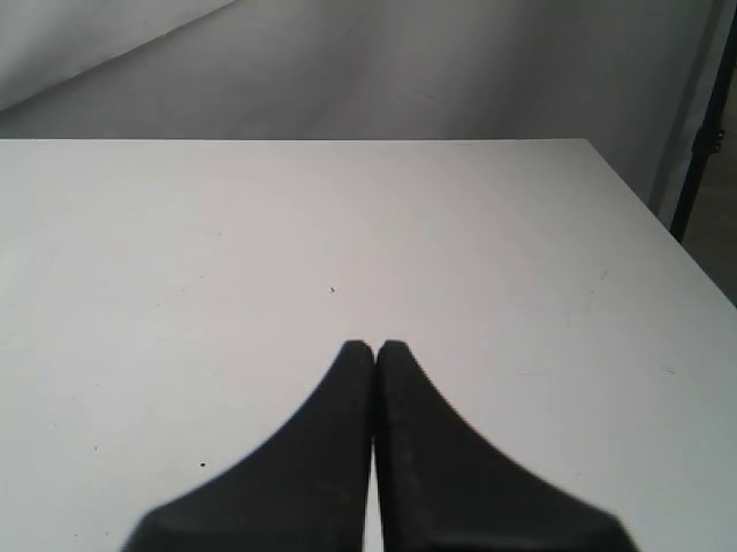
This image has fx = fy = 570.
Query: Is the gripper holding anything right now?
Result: No, nothing
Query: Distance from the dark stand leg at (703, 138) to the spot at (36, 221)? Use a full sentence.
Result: Taking depth into account, the spot at (36, 221) and the dark stand leg at (703, 138) are 932 mm apart.
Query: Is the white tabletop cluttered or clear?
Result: Clear, apart from small specks
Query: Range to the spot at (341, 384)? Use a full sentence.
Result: From the look of it, the spot at (341, 384) is 95 mm from the camera.
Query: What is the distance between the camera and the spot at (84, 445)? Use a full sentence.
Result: The image puts the spot at (84, 445) at a depth of 328 mm.
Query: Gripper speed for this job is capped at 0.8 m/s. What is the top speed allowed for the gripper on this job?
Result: 0.8 m/s
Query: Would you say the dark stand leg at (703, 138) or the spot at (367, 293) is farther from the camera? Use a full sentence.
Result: Between the spot at (367, 293) and the dark stand leg at (703, 138), the one that lies farther from the camera is the dark stand leg at (703, 138).
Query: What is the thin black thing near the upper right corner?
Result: It is a slanted black pole that looks like part of a stand.
